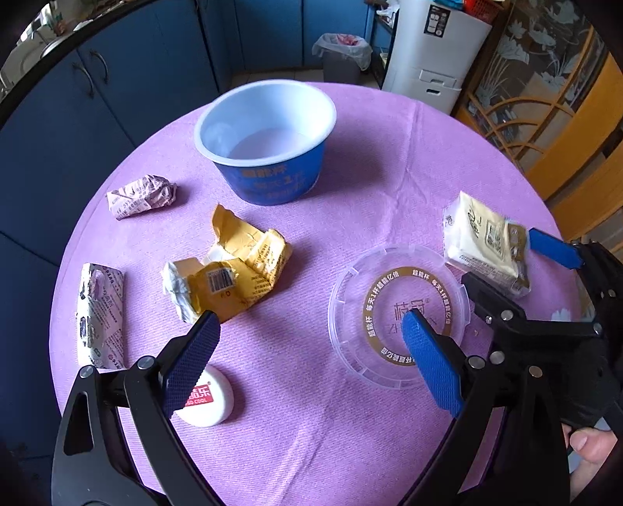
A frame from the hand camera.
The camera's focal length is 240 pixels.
larger camera distance point (412, 387) or point (345, 189) = Point (345, 189).
more distant of point (133, 108) / point (432, 171) = Point (133, 108).
camera range to point (306, 223) = 6.0 inches.
point (306, 223) → point (270, 447) length = 5.5 inches.
